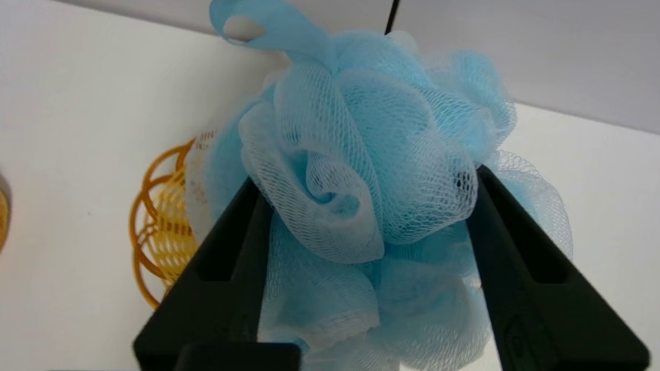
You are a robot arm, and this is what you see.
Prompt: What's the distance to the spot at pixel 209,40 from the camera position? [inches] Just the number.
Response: 10.8

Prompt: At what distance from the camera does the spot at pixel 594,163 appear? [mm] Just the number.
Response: 257

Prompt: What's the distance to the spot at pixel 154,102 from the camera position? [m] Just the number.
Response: 0.262

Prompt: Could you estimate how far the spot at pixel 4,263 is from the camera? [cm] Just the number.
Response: 23.6

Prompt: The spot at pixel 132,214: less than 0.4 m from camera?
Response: Yes

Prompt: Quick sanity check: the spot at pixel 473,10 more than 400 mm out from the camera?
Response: No

